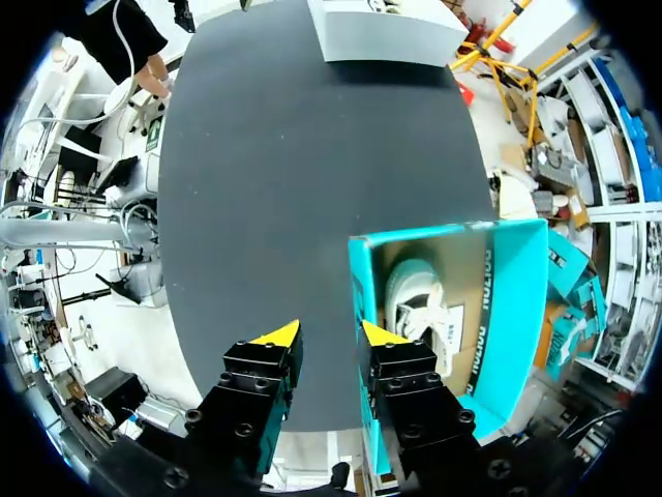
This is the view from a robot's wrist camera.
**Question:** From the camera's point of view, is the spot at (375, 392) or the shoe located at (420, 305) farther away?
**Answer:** the shoe located at (420, 305)

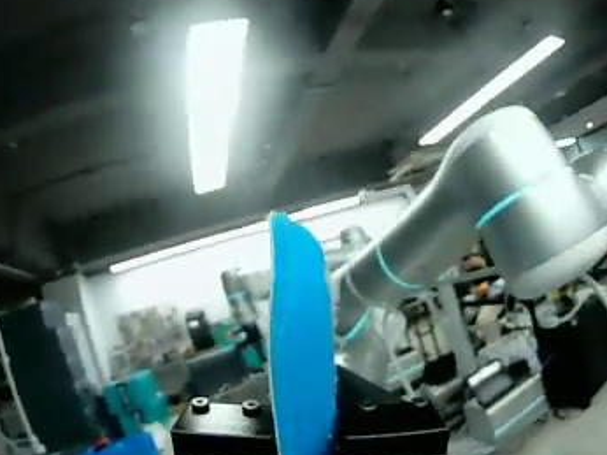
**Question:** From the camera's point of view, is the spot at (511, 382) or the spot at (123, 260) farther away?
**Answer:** the spot at (123, 260)

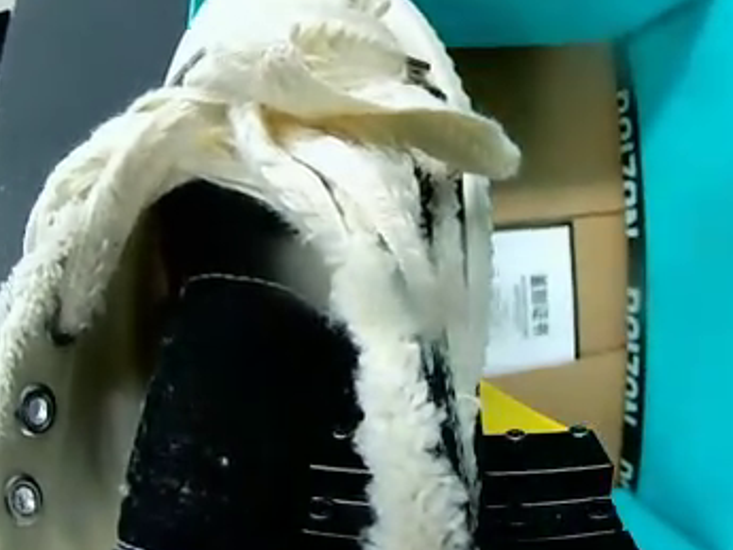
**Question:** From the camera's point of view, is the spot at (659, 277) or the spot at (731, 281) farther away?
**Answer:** the spot at (659, 277)

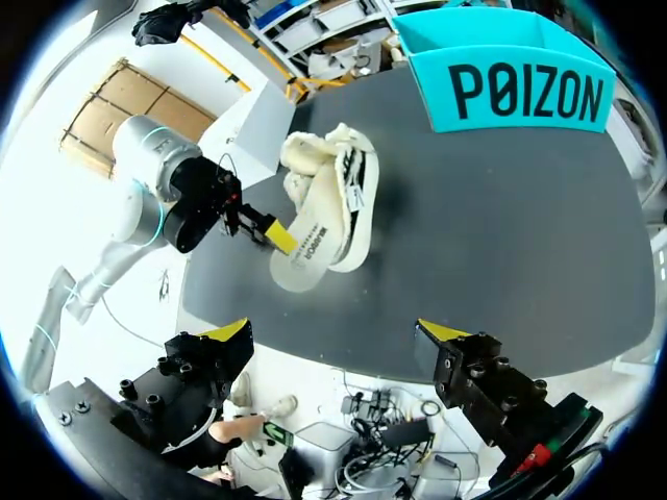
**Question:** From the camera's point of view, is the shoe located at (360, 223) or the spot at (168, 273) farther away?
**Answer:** the spot at (168, 273)

